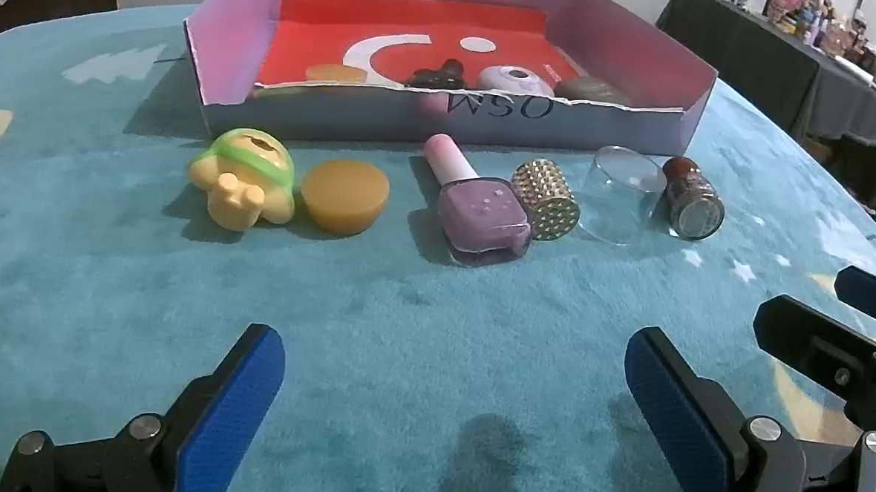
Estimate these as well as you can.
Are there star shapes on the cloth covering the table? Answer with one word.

Yes

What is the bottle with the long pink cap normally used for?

It holds nail polish, which is used to colour fingernails or toenails.

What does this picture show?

Several small objects are lined up on a blue cloth in front of an open box, with black and blue gripper fingers in the foreground.

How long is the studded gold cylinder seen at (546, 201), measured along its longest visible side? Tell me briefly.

Estimated 0.038 m.

